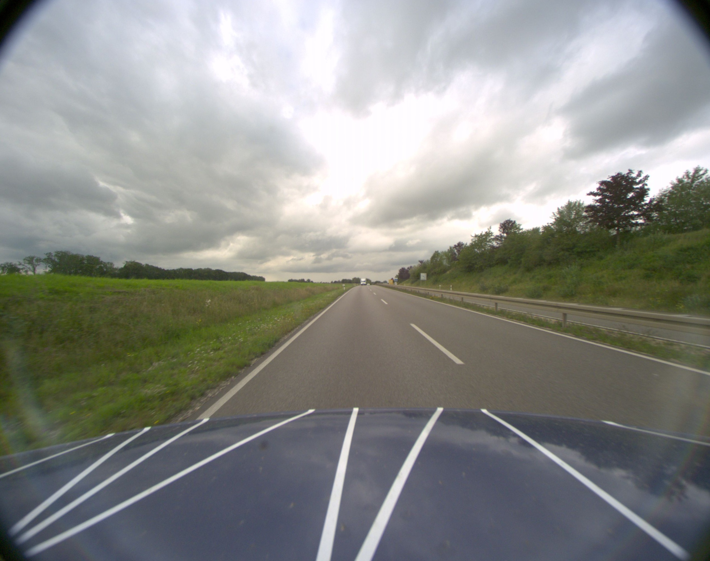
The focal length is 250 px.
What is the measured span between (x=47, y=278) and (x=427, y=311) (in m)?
14.1

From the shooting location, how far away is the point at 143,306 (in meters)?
8.16

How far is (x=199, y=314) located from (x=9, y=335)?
206 inches

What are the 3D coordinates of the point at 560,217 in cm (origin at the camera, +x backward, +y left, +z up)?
(-3178, -2607, 834)

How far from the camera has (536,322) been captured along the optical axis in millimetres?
9340

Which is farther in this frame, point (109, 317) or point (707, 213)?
point (707, 213)

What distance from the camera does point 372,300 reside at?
1956 cm

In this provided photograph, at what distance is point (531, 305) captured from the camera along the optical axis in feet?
29.7

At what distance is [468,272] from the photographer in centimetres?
5355

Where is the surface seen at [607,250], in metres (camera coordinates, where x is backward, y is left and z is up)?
(-26.74, -26.93, 3.50)

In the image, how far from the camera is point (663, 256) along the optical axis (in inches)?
768

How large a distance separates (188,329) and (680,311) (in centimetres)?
2509

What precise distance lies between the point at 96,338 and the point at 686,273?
29554mm

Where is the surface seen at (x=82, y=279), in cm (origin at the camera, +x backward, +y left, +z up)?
(-853, 939, 13)

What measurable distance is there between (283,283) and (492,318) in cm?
2236

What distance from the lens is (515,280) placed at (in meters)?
34.4

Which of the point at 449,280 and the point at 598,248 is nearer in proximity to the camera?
the point at 598,248

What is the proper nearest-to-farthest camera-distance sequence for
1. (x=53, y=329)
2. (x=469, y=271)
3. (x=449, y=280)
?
(x=53, y=329)
(x=469, y=271)
(x=449, y=280)

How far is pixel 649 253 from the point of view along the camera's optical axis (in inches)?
849

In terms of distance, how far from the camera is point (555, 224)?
31707 mm

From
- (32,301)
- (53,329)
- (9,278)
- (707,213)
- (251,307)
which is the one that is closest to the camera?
(53,329)

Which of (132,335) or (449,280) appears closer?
(132,335)

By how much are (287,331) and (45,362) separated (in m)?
5.10
